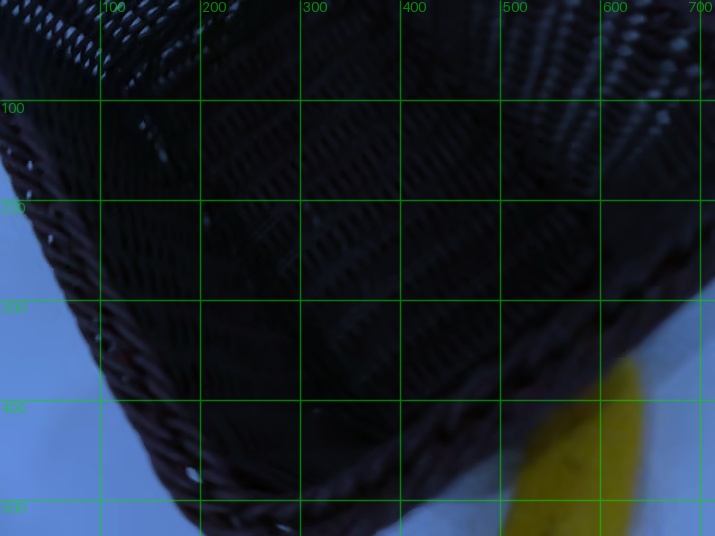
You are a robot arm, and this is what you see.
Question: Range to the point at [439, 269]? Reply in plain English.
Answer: Measured from the camera, the point at [439, 269] is 309 millimetres away.

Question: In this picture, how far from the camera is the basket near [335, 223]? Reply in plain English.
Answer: The basket near [335, 223] is at a depth of 331 millimetres.

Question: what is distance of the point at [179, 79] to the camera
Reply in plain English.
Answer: The point at [179, 79] sits 387 millimetres from the camera.

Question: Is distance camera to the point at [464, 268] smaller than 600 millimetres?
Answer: Yes

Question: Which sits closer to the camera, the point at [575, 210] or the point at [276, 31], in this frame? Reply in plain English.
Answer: In this photo, of the point at [575, 210] and the point at [276, 31], the one closer to the camera is the point at [575, 210].

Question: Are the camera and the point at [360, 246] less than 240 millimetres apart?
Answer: No

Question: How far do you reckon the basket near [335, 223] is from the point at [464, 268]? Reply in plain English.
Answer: The distance of the basket near [335, 223] from the point at [464, 268] is about 68 millimetres.

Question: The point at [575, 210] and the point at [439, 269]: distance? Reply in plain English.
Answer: Going straight from the point at [575, 210] to the point at [439, 269] covers 66 millimetres.

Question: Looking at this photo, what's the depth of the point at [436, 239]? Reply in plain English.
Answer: The picture puts the point at [436, 239] at a depth of 315 millimetres.

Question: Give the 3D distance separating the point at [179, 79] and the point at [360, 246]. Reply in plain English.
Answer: A string stretched from the point at [179, 79] to the point at [360, 246] would measure 155 millimetres.

